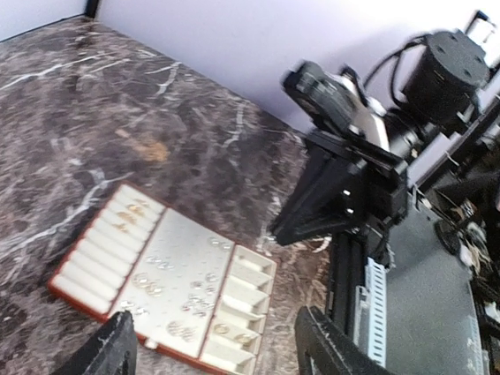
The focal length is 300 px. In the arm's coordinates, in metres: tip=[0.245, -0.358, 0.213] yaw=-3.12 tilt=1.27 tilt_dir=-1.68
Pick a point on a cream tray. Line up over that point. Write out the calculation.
Cream tray: at (194, 288)
Where the gripper would land: below the image
Gap right in the image ≈ 0.053 m
Gap up in the image ≈ 0.096 m
Image right, in the arm's axes = (cos(yaw), sin(yaw)) = (cos(-3.12), sin(-3.12)) = (-1.000, -0.022)
Image up, in the arm's axes = (-sin(yaw), cos(yaw)) = (0.022, -1.000)
Move = gap right × image right + gap up × image up = 0.053 × (-1.000, -0.022) + 0.096 × (0.022, -1.000) = (-0.051, -0.097) m
Target = tip + move = (0.245, -0.358) + (-0.051, -0.097) = (0.194, -0.455) m
Distance to move = √((-0.051)² + (-0.097)²) = 0.110 m
Lined up already (within 0.02 m)? 0.110 ≥ 0.02, so no
